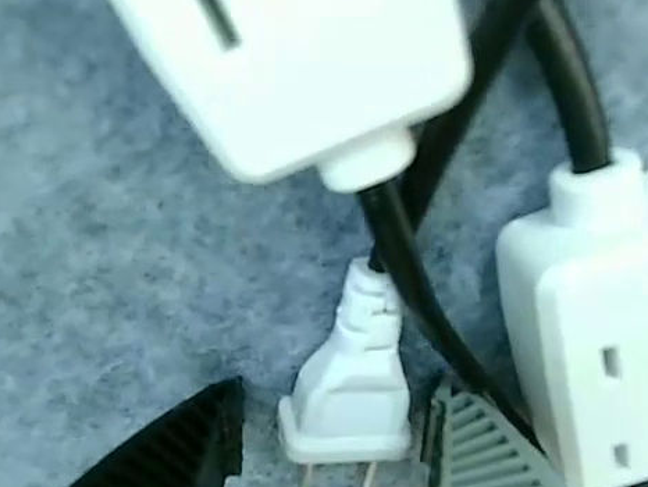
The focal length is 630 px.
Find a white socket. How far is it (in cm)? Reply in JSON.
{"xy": [618, 334], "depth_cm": 9.1}
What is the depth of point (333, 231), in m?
0.098
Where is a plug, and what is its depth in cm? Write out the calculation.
Pixel: (348, 390)
Edges: (310, 356), (409, 407)
Span in pixels = sqrt((409 - 310)**2 + (407 - 356)**2) = 111 px
Physical span ~ 2.0 cm
Depth = focal length * physical span / span in pixels = 630 * 2.0 / 111 = 11.4 cm
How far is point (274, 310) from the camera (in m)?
0.107
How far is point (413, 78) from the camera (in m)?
0.063
